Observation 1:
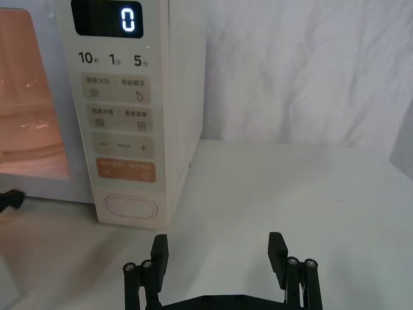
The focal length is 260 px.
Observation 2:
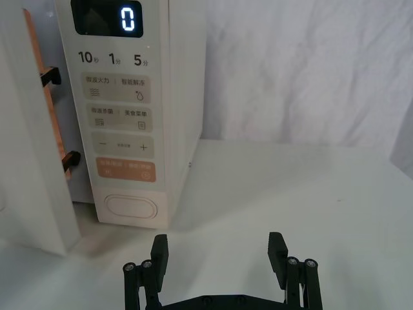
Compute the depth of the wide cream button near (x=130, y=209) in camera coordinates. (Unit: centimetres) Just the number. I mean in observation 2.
26.9
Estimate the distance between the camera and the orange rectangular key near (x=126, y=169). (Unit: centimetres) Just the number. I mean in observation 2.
24.4
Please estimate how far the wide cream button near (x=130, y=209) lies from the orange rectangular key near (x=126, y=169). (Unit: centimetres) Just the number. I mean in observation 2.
5.0
